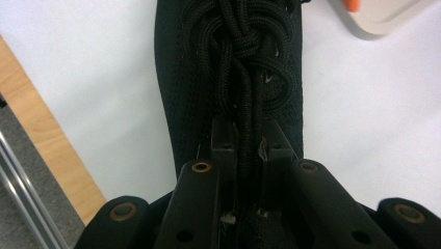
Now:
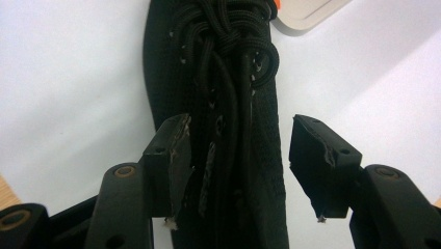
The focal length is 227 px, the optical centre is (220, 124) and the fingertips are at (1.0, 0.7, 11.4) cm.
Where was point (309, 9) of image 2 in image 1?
[389, 11]
